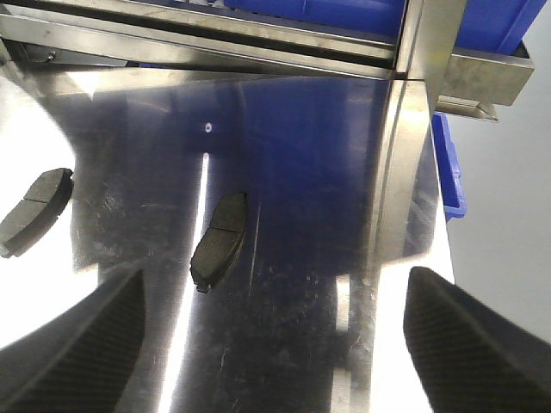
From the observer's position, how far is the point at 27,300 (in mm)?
386

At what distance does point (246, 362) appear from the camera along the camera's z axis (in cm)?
34.4

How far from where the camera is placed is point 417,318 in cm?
11.1

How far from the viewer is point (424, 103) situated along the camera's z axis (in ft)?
1.810

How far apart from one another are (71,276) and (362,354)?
27.2cm

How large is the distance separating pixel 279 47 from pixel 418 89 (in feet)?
0.677

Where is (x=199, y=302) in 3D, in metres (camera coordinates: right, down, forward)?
(-0.069, 0.098, 0.379)

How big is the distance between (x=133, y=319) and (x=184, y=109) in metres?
0.478

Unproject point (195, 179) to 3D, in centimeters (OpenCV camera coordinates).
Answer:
(-9.2, -1.5, 47.8)

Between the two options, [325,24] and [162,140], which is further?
[325,24]

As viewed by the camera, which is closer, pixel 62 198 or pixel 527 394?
pixel 527 394

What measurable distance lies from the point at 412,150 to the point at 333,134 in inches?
3.72

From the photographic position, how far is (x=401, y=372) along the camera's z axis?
0.337m

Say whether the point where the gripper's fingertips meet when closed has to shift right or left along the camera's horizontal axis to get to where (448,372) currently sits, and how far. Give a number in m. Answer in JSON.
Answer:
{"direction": "right", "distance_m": 0.038}

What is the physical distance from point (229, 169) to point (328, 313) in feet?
0.663

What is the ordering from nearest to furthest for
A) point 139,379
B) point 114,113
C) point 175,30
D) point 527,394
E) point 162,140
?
point 527,394
point 139,379
point 162,140
point 114,113
point 175,30

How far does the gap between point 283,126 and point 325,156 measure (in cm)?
7.4

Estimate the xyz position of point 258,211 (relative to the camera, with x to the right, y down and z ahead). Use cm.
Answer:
(-1.9, 2.0, 44.6)

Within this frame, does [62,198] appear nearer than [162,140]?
Yes

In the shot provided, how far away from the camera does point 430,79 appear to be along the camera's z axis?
58.3 centimetres

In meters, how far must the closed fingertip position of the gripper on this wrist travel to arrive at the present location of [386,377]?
0.257

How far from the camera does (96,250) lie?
418 mm

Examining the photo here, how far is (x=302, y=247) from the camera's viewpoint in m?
0.416

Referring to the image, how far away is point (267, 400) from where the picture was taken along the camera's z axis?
32.6 cm

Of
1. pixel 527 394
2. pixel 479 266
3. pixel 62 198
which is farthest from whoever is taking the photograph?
pixel 479 266

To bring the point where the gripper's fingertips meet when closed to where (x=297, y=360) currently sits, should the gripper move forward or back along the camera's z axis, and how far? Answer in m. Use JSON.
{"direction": "forward", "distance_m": 0.224}

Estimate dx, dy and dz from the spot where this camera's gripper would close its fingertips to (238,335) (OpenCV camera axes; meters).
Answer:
(-0.032, 0.091, 0.238)
